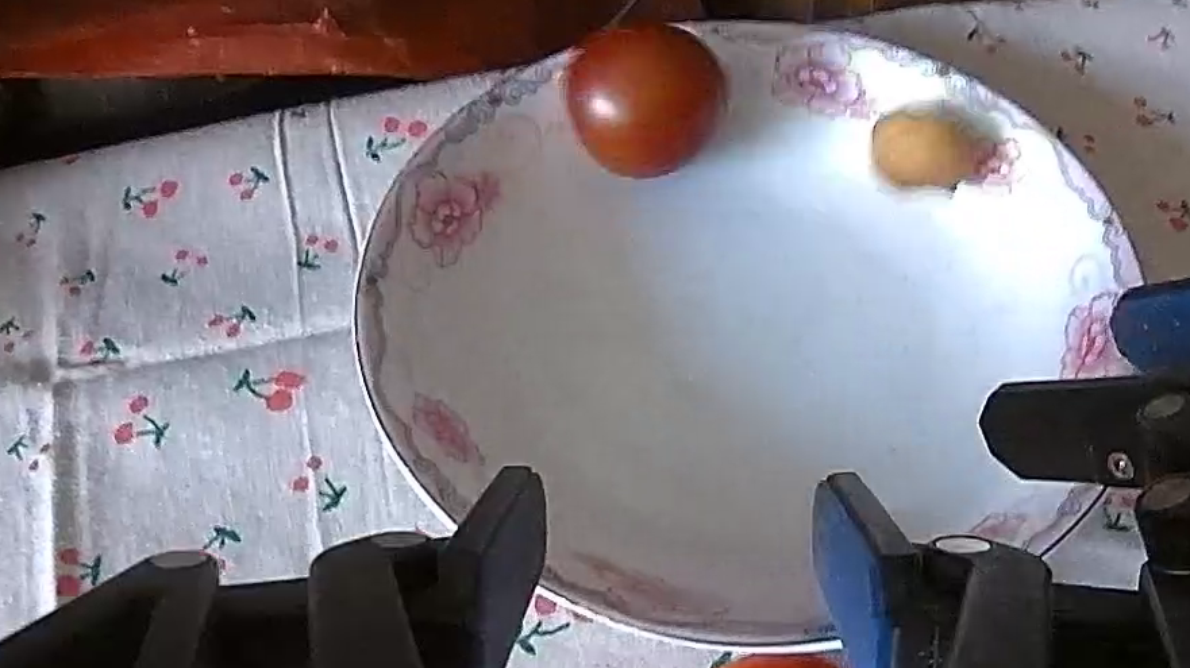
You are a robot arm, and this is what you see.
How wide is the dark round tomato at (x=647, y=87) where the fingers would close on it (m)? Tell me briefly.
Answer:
Somewhere near 0.041 m.
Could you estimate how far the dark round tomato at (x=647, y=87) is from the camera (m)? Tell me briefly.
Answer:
0.251 m from the camera.
